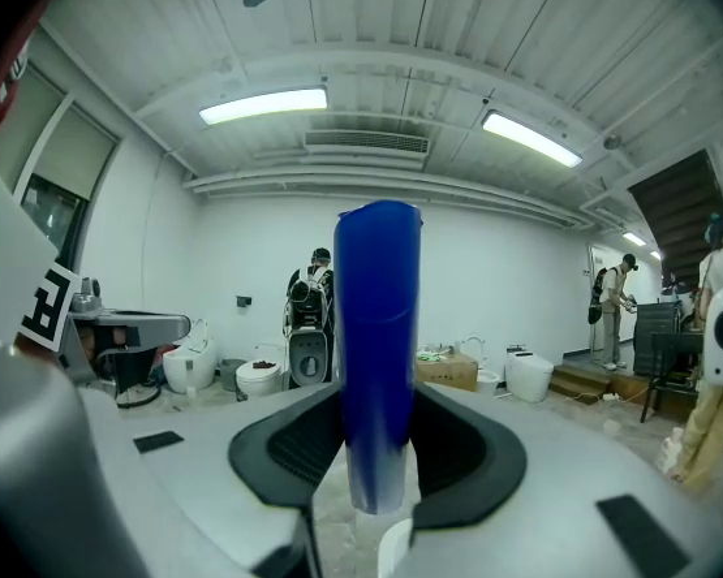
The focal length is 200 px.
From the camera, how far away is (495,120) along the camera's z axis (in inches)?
40.82

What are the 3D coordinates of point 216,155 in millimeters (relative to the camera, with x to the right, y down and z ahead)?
(-1986, -1767, 2022)

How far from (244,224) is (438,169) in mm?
2759

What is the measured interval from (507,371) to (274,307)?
3169 millimetres

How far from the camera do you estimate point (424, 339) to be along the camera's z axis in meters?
2.30

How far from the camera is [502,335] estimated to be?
7.475ft

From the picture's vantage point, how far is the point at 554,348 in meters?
2.23

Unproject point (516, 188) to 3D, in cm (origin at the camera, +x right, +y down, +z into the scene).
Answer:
(230.5, -152.2, 222.5)

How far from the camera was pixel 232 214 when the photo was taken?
2.50 metres

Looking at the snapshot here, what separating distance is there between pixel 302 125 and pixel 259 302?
2132mm

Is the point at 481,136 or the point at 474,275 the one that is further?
the point at 474,275

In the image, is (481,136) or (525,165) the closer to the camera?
(481,136)

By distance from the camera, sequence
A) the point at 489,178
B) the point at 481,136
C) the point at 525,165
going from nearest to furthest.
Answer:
the point at 481,136 < the point at 525,165 < the point at 489,178

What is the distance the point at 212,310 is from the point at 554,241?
5.40m

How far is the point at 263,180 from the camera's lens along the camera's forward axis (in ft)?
7.07

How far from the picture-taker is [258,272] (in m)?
2.42

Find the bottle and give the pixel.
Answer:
(378, 344)

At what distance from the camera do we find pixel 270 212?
2.50 metres
